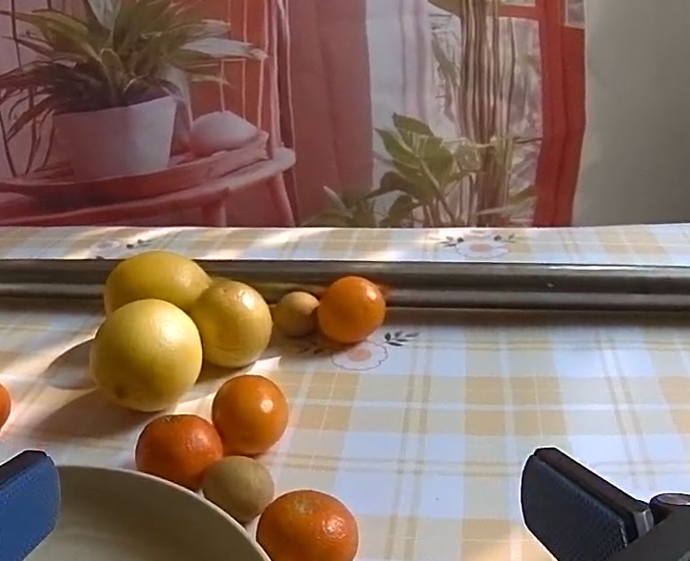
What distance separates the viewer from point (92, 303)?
0.448 meters

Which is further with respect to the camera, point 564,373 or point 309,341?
point 309,341

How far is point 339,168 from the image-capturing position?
907mm

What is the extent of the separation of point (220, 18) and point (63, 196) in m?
0.266

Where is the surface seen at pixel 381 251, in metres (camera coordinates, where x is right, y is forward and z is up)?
(0.026, 0.510, 0.020)

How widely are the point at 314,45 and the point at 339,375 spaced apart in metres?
0.559

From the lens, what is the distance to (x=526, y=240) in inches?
20.33

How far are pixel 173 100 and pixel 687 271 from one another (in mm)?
575

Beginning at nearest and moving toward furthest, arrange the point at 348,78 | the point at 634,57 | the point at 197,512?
the point at 197,512, the point at 348,78, the point at 634,57

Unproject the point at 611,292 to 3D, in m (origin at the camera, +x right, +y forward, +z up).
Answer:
(0.156, 0.396, -0.007)

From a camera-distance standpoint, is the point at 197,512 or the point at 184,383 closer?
the point at 197,512

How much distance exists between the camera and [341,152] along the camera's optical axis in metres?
0.898

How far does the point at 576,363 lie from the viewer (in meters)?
0.363

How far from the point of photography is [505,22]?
3.006 ft

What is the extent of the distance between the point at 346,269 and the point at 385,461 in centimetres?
14.2

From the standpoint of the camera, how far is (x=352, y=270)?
41.7 cm

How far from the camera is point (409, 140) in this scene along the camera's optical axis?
0.930 meters
